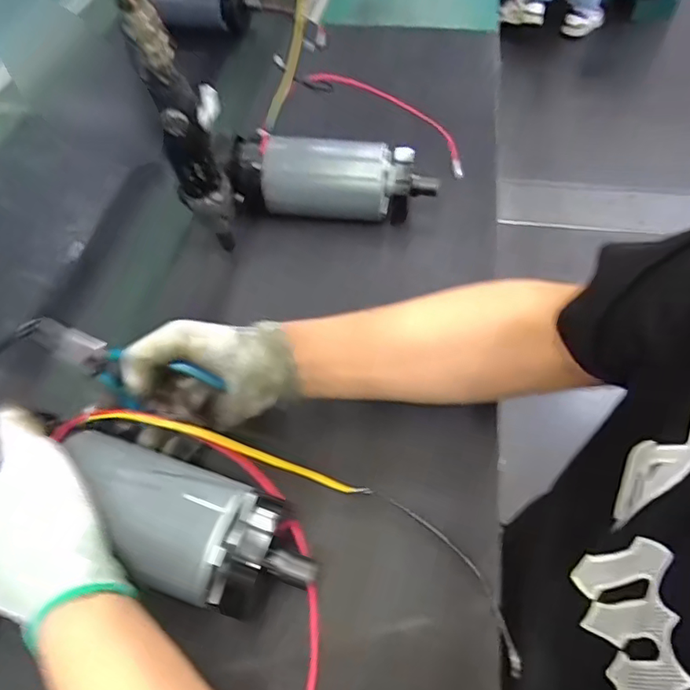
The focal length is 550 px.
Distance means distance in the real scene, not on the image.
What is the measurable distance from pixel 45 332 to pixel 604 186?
1585mm

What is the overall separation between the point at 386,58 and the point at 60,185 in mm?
535

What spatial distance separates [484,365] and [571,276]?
4.886ft

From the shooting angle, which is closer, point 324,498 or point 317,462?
point 324,498

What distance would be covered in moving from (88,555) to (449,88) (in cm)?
88.6

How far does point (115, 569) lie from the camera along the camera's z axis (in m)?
0.294

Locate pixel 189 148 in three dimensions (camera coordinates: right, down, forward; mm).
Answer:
(-122, -154, 435)

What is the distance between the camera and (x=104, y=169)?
66.6 cm

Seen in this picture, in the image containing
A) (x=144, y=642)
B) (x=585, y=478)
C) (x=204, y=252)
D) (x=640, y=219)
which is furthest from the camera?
(x=640, y=219)

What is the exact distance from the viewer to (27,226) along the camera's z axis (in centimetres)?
67.3

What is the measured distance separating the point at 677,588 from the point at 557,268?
1.592 meters

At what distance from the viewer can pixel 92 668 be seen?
0.243 meters

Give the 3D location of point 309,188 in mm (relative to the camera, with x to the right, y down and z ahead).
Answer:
(-38, -168, 592)

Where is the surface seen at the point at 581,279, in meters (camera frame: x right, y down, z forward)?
(0.744, -0.205, 1.713)

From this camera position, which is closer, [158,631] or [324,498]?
[158,631]

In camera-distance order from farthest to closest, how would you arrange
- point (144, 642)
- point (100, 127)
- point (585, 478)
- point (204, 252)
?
point (100, 127) → point (204, 252) → point (585, 478) → point (144, 642)

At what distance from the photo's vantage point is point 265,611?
0.377m

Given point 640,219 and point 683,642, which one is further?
point 640,219

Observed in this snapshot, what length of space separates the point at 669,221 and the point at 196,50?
128.7cm

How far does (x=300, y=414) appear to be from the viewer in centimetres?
45.3

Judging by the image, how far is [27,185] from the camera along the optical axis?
2.341 feet

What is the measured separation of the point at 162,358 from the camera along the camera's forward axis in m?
0.379

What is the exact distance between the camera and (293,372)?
416 mm
